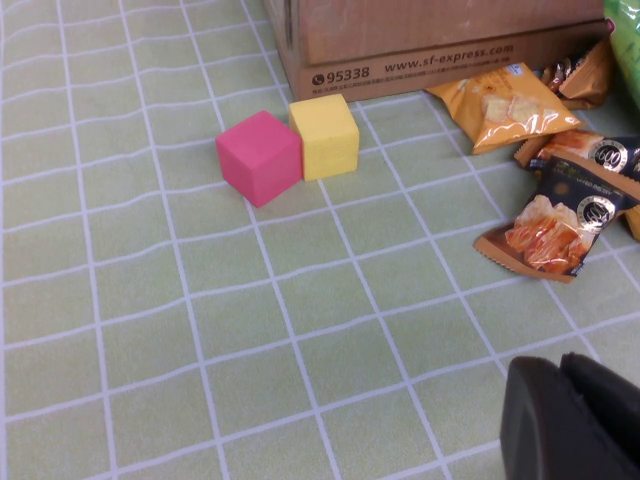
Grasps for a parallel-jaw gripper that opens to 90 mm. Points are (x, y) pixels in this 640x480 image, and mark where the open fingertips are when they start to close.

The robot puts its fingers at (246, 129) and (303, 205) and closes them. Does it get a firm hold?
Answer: Yes

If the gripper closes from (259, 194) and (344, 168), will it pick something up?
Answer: No

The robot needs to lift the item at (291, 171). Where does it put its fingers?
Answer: [[236, 202], [366, 160]]

